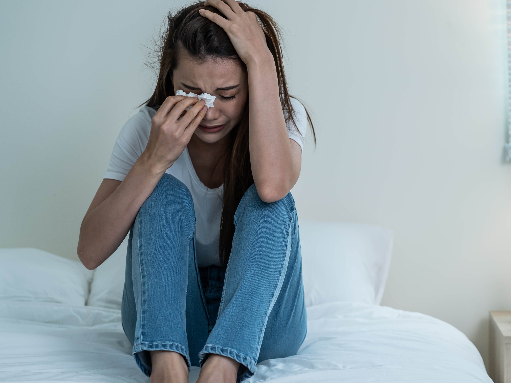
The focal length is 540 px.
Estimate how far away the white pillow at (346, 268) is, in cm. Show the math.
Edges: (302, 260), (390, 260)
Actual span ≈ 29.4 cm
Span in pixels = 390 - 302 = 88 px
Distance from the camera = focal length × actual span / span in pixels = 540 × 29.4 / 88 = 180.4 cm
